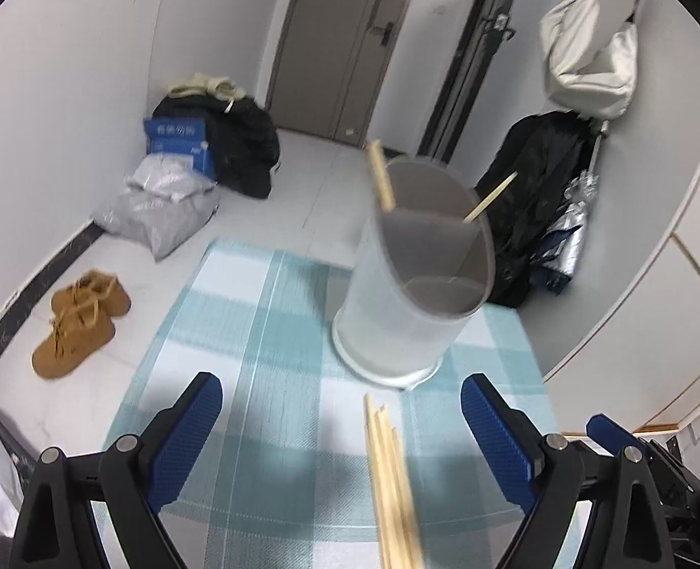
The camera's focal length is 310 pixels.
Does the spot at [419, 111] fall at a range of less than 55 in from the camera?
No

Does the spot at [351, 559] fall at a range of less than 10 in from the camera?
Yes

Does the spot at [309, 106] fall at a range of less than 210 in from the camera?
Yes

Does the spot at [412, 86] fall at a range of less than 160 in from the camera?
Yes

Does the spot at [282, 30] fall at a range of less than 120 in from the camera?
Yes

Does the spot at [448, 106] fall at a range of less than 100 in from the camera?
Yes

